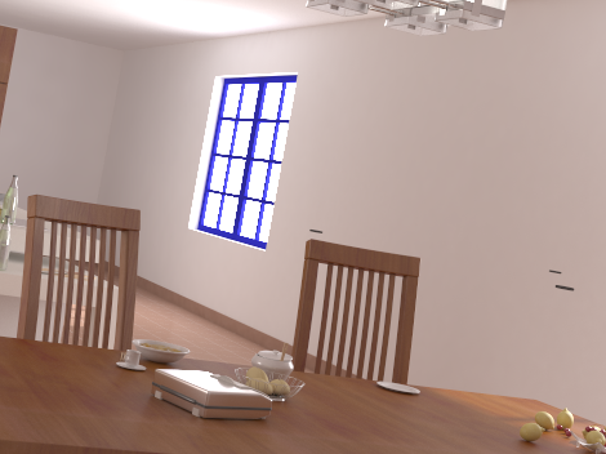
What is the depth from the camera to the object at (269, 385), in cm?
243.4
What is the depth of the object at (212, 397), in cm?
220.9
